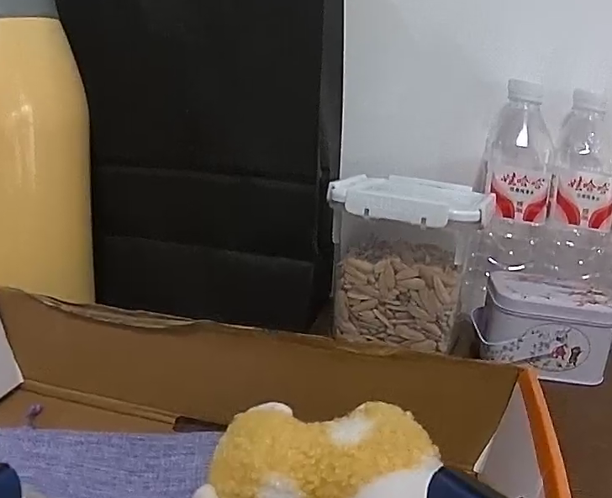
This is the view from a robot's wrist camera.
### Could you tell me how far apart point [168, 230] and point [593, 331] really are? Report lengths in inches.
About 14.1in

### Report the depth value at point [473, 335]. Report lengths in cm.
About 52.6cm

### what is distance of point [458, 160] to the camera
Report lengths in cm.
About 57.5cm

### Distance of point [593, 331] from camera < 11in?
No

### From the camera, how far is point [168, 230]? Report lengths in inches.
About 20.6in

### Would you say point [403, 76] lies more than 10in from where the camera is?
Yes

